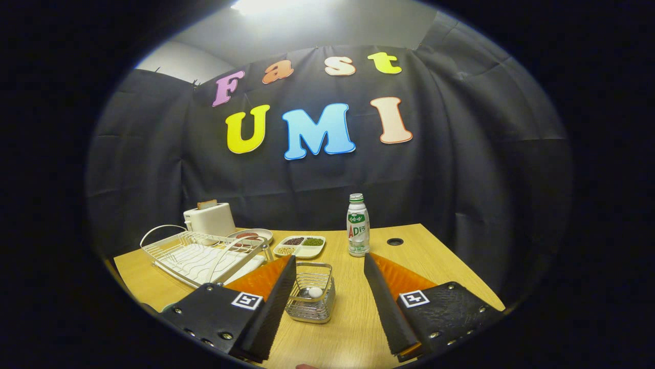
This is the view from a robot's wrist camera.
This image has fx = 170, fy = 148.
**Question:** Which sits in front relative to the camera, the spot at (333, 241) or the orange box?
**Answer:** The camera can't see the orange box from here.

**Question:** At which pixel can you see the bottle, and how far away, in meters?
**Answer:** (358, 225), 0.43 m

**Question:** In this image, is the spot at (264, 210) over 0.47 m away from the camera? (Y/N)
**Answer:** Y

